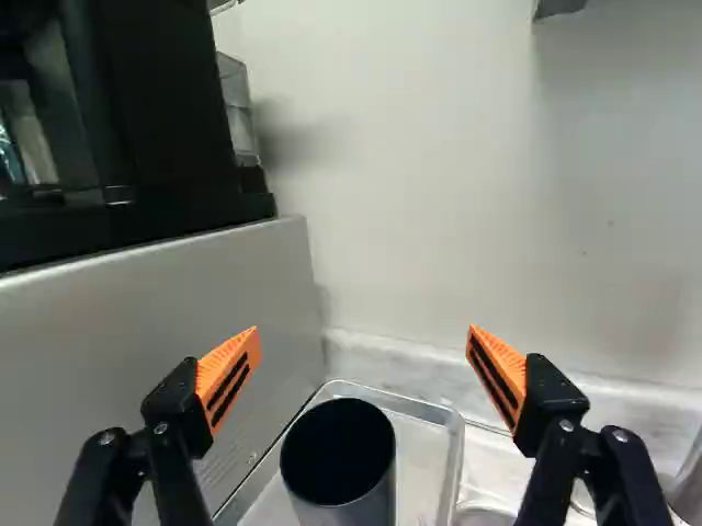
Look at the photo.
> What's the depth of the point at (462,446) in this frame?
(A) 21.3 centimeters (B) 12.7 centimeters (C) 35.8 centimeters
C
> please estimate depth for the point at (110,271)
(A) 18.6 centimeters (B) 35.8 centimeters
A
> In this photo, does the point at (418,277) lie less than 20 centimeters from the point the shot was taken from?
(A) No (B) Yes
A
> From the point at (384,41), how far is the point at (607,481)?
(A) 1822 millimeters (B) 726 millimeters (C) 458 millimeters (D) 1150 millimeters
C
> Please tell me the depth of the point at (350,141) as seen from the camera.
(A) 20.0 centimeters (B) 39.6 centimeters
B
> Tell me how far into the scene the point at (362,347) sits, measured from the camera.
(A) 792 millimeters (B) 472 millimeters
B
